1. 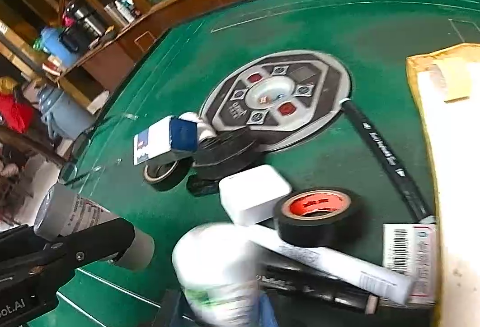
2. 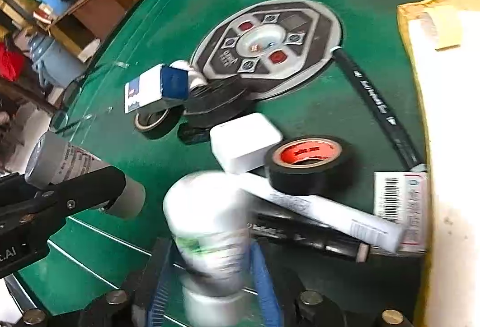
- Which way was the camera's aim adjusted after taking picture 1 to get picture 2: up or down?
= down
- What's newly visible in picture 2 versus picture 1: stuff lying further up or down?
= down
